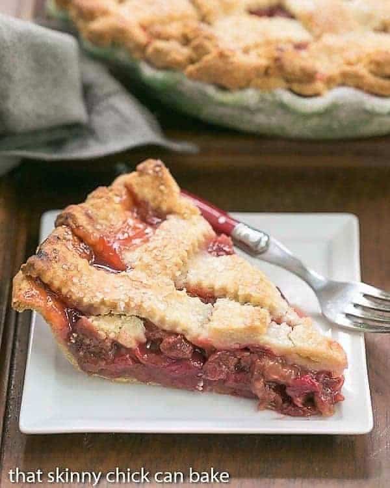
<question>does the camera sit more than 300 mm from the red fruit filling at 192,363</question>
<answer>yes</answer>
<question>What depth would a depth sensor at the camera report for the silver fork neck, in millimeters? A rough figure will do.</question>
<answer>about 635 mm</answer>
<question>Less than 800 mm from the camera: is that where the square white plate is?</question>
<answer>yes</answer>
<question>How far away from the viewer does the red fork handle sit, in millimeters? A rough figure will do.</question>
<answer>about 639 mm</answer>
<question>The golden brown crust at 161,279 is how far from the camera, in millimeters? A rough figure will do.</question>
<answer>about 596 mm</answer>
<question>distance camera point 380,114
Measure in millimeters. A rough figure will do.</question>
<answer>about 666 mm</answer>
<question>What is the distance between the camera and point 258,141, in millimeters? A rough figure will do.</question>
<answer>about 692 mm</answer>
